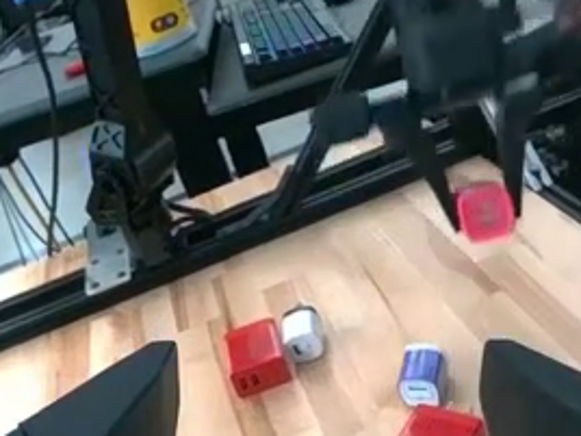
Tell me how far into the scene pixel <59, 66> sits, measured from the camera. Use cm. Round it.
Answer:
~106 centimetres
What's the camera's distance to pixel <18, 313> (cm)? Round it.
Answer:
~76 centimetres
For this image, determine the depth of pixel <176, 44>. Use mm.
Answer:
~1002 millimetres
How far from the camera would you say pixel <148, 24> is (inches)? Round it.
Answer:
~38 inches
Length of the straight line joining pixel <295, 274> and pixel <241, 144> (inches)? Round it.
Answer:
~16 inches
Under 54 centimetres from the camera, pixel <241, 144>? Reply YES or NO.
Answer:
NO
